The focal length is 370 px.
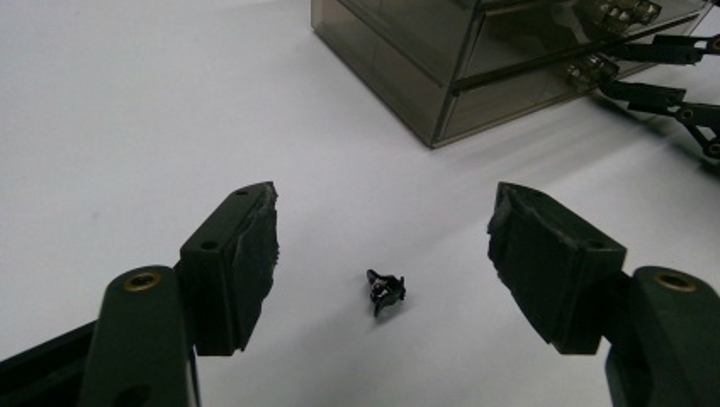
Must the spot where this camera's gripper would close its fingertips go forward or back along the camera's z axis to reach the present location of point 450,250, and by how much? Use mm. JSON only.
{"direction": "forward", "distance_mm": 37}

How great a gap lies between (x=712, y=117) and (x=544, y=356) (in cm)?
17.0

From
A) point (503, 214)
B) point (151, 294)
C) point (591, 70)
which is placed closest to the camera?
point (151, 294)

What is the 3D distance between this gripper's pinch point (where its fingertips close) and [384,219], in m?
0.044

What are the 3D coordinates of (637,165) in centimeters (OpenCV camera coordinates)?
(15.2, -2.0, 19.8)

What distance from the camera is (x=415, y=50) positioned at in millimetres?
168

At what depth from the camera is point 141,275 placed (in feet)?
0.218

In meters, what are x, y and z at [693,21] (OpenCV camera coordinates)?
(0.229, -0.124, 0.250)

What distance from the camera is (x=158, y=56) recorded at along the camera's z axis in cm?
21.5

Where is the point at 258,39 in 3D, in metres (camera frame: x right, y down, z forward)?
(-0.065, -0.106, 0.238)

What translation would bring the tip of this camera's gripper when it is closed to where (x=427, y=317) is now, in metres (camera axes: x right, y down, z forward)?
(0.014, 0.034, 0.018)

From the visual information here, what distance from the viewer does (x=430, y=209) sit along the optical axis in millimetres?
162

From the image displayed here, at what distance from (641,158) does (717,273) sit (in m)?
0.071

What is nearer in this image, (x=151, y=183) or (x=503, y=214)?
(x=503, y=214)

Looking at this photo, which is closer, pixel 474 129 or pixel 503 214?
pixel 503 214

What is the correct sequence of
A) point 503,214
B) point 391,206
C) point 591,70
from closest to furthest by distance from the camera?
point 503,214 < point 391,206 < point 591,70

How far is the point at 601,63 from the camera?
0.214 m

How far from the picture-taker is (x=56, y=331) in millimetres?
113

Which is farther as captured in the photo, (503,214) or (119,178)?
(119,178)

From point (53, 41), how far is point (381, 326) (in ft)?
0.811

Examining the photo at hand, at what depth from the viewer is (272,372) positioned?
0.372 ft

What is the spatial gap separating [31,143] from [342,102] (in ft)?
0.476

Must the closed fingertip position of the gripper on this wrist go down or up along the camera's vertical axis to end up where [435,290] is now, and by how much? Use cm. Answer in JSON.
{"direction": "down", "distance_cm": 2.6}

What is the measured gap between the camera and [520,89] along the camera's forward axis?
19.0 cm

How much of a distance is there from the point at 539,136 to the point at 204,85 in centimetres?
18.7

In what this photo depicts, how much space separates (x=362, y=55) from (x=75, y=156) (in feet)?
0.488

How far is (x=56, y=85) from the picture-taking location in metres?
0.189
